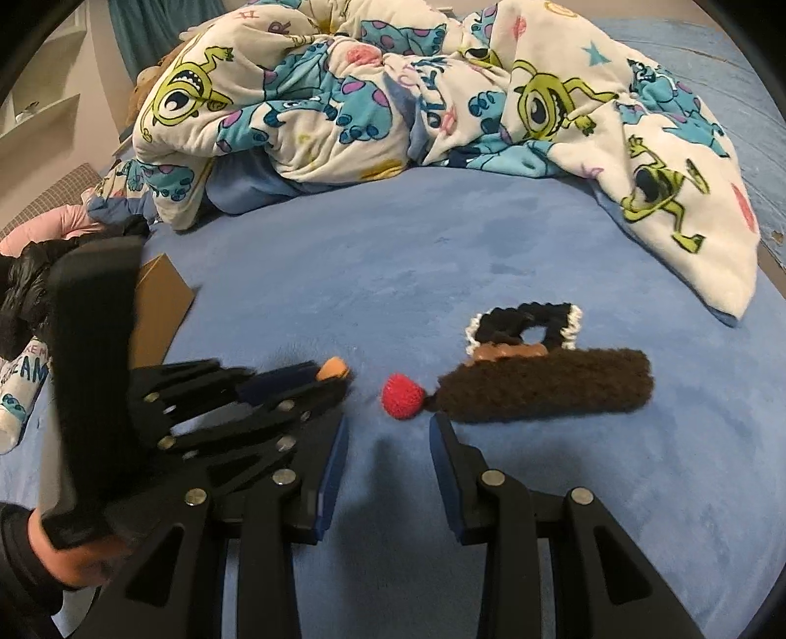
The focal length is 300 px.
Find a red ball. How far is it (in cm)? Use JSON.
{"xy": [404, 396], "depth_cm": 16.2}
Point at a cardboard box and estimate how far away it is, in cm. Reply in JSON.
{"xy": [157, 315], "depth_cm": 27.7}
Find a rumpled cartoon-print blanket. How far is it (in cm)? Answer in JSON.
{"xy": [418, 89], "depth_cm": 36.8}
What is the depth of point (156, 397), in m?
0.120
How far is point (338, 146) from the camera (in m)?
0.416
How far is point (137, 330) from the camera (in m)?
0.242
